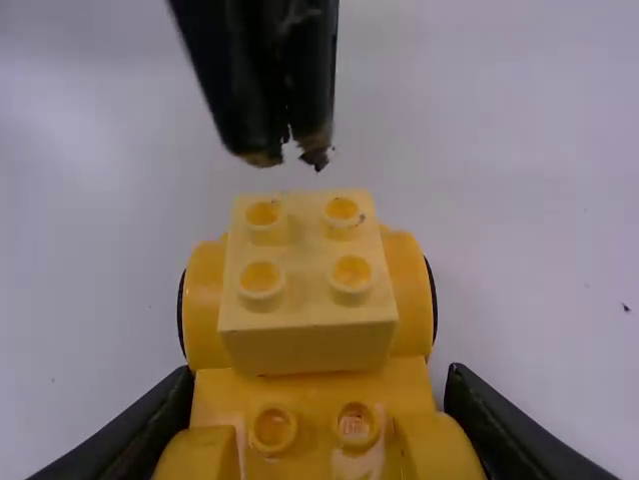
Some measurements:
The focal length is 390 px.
Q: Distance of pixel x=299, y=272 relative to pixel x=152, y=284 (inches)?
A: The 3D distance between pixel x=152, y=284 and pixel x=299, y=272 comes to 2.7 in.
Q: What depth does the camera see pixel x=285, y=299 at (inches)?
A: Pixel x=285, y=299 sits 2.9 in from the camera.
Q: Tell me the distance from the camera to pixel x=191, y=186. Measure in inches.
A: Seen from the camera, pixel x=191, y=186 lies at a depth of 6.1 in.
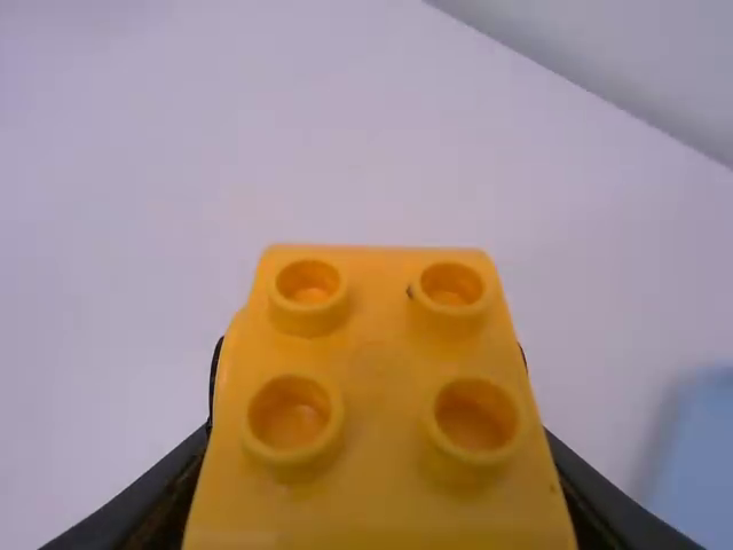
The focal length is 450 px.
Q: Distance of pixel x=24, y=54 relative to pixel x=680, y=411 (inches)?
A: The 3D distance between pixel x=680, y=411 and pixel x=24, y=54 comes to 17.1 in.
Q: What depth does the camera see pixel x=184, y=277 at (inches)?
A: Pixel x=184, y=277 sits 8.9 in from the camera.
Q: Tell me the distance from the camera to pixel x=148, y=352. Measure in inches.
A: Seen from the camera, pixel x=148, y=352 lies at a depth of 8.2 in.
